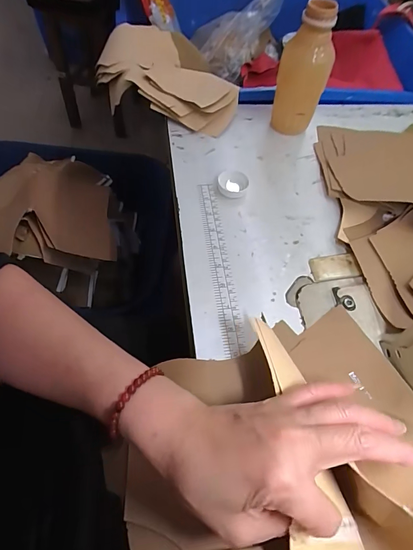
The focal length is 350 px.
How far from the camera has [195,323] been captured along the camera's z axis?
13.73 inches

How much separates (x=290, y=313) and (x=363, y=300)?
0.07m

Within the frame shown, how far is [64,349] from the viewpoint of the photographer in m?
0.25

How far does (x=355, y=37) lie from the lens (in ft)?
2.47

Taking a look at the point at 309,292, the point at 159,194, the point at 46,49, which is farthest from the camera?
the point at 46,49

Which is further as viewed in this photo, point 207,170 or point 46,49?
point 46,49

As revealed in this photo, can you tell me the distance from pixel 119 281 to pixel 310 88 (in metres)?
0.62

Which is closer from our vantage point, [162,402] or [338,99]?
[162,402]

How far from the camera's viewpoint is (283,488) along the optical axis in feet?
0.59

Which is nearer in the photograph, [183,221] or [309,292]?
[309,292]

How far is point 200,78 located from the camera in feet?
1.79

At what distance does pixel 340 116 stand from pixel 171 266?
557mm

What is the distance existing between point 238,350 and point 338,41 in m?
0.77

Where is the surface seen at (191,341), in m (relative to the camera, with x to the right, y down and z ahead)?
(-0.014, 0.064, 0.338)

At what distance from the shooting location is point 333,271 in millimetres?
385

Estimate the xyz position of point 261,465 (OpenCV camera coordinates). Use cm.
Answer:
(2.9, 10.2, 18.7)

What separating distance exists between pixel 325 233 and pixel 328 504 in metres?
0.30

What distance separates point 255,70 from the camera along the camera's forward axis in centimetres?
71.8

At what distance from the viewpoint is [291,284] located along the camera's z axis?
380mm

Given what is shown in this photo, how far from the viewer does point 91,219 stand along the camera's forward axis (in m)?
0.79

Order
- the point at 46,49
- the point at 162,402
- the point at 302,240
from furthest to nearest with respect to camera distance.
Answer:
the point at 46,49, the point at 302,240, the point at 162,402

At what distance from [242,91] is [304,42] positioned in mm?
144

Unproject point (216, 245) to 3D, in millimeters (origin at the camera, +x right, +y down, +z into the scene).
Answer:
(12, -34, 401)
